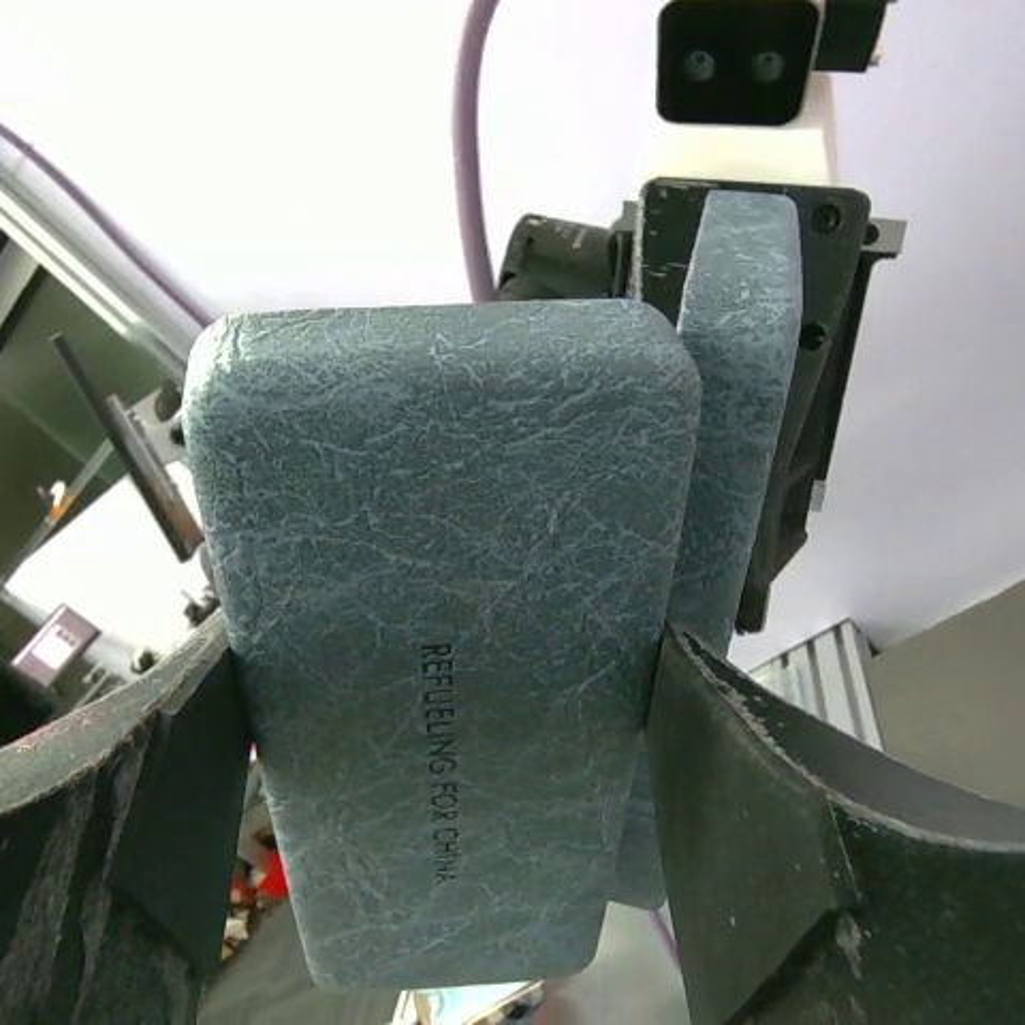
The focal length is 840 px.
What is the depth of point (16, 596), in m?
3.093
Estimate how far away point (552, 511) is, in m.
0.112
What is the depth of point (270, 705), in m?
0.125
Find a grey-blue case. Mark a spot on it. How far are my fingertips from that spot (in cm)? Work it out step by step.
Where the fingertips would meet: pixel (457, 633), depth ≈ 14.9 cm
Grey-blue case: pixel (443, 492), depth ≈ 10.8 cm
Forward = object depth - fingertip depth = 10.8 - 14.9 = -4.1 cm
Right of the fingertips ≈ -0.1 cm
Down from the fingertips ≈ -2.4 cm
Straight-line distance = √(forward² + right² + down²) = √((-4.1)² + (-0.1)² + (-2.4)²) = 4.8 cm
